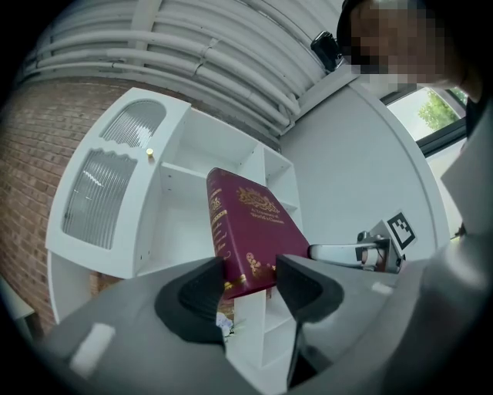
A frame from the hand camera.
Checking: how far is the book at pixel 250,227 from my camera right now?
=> 0.139 meters
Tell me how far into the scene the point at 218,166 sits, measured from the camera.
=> 0.682 meters
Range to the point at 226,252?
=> 0.116 meters
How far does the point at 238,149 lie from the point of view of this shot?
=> 0.643 meters
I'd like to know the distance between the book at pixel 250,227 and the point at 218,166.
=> 0.616 meters
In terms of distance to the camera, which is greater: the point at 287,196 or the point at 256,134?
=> the point at 256,134
